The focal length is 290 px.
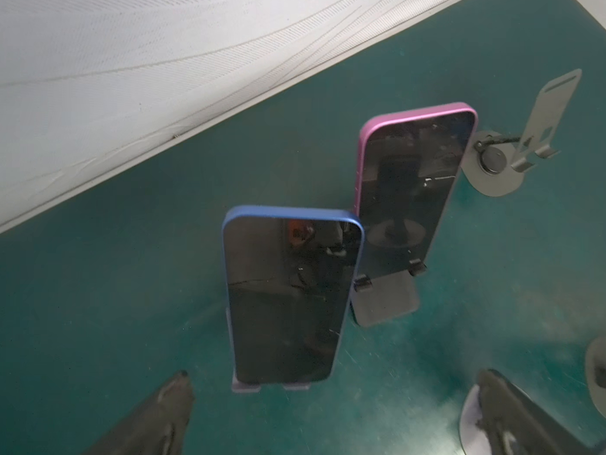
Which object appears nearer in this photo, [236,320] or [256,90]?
[236,320]

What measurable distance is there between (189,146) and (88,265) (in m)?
0.148

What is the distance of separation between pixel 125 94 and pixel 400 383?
1.185 ft

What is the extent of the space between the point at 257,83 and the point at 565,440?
37.4 cm

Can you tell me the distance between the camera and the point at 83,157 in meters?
0.317

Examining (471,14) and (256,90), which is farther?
(471,14)

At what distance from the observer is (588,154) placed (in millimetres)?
351

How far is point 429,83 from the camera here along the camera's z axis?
14.85 inches

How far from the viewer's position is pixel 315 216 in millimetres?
145

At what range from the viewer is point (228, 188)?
333 millimetres

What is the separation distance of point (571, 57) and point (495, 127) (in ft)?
0.632

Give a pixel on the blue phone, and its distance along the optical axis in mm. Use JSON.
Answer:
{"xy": [290, 297], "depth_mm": 170}

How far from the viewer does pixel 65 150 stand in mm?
300

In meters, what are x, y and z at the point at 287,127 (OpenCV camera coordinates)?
(-0.017, -0.112, 0.356)

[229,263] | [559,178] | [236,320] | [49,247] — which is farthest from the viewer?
[559,178]

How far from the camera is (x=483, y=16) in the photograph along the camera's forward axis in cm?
41.3

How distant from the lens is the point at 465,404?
27.3cm

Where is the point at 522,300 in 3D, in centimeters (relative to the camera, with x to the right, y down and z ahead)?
(24.6, 7.6, 30.0)
